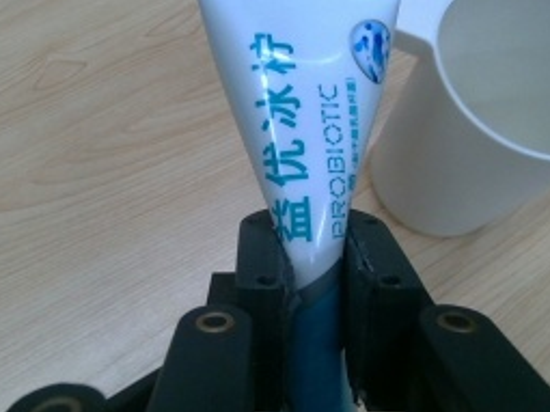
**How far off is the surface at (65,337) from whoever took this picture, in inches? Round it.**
About 8 inches.

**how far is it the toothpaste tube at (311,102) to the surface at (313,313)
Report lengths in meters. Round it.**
About 0.04 meters.

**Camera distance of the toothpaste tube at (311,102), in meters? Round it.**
About 0.08 meters.

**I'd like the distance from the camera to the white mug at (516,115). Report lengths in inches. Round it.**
About 9 inches.

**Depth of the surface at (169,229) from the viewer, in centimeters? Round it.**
About 23 centimeters.

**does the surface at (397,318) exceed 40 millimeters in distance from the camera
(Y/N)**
Y.

